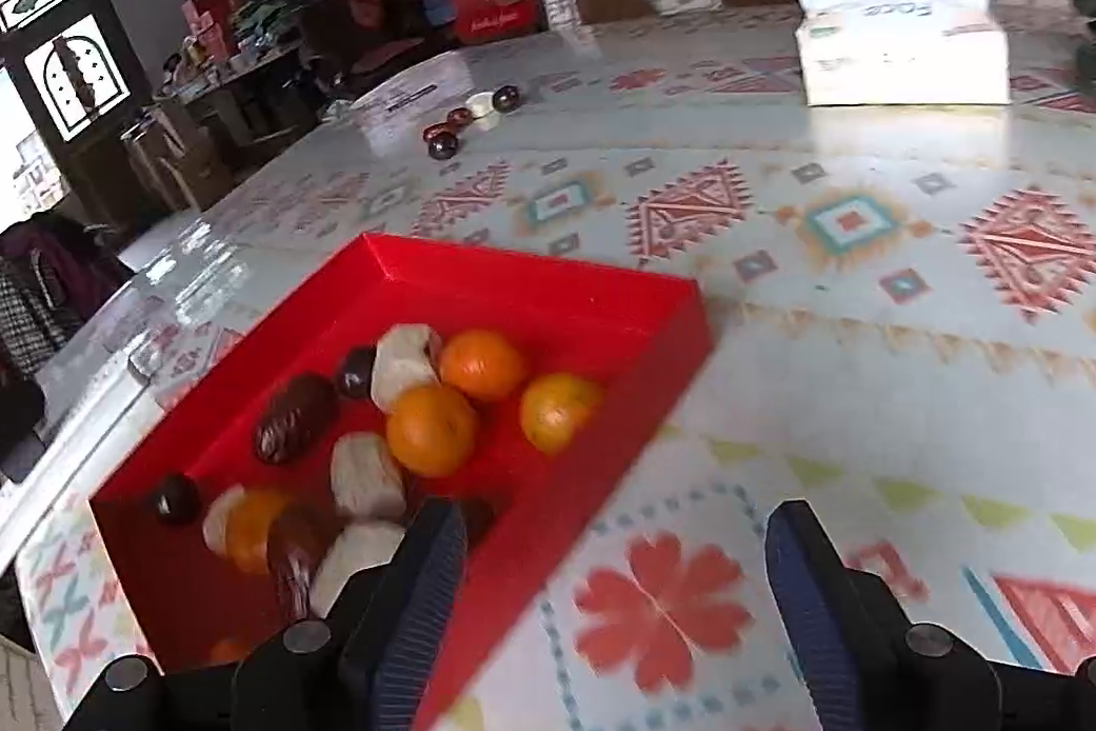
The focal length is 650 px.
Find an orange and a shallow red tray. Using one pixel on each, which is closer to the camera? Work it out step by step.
Orange: at (432, 421), depth ≈ 22.7 cm
Shallow red tray: at (537, 307), depth ≈ 30.9 cm
Depths: 22.7 < 30.9
Closer: orange
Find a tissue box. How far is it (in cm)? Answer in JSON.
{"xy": [905, 51], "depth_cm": 34.5}
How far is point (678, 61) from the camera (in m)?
0.557
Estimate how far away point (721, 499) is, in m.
0.206
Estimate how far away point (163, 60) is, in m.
3.791
